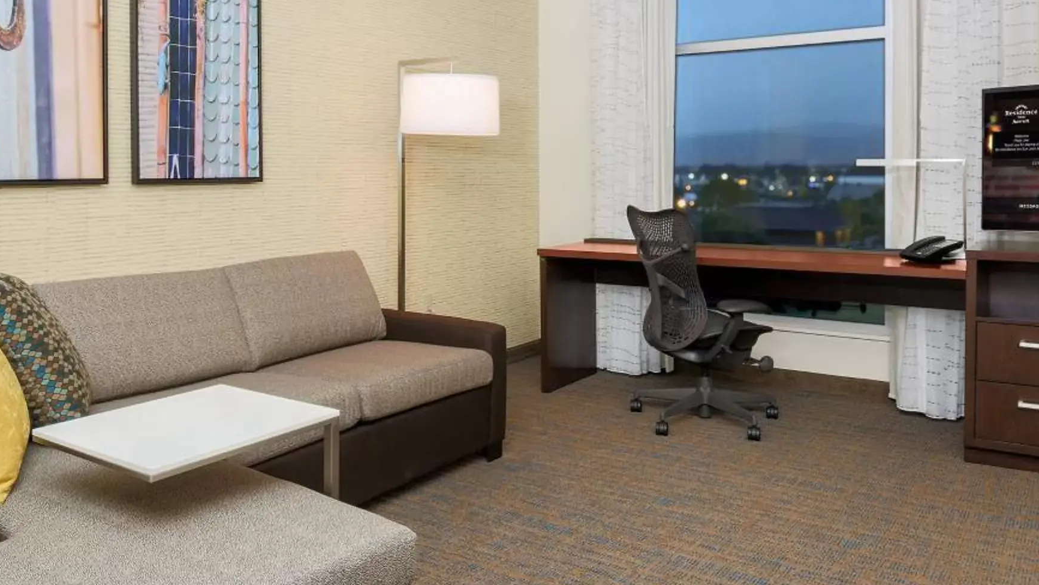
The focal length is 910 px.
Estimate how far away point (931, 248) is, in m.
4.176
